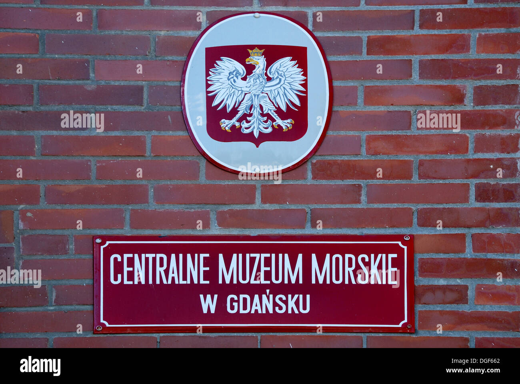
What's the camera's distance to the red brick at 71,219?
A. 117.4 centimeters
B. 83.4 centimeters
A

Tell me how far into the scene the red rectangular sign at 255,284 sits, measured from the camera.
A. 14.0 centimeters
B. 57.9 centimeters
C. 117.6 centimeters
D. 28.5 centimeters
C

